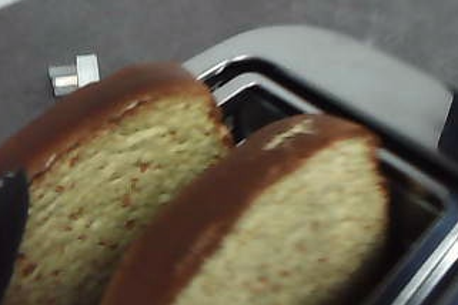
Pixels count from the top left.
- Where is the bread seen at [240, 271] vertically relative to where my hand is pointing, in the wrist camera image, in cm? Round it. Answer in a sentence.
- Aligning the fingers with the bread seen at [240, 271], as seen in the wrist camera, takes a vertical move of 4 cm down.
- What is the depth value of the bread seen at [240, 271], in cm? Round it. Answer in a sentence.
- The estimated depth of the bread seen at [240, 271] from the camera is 17 cm.
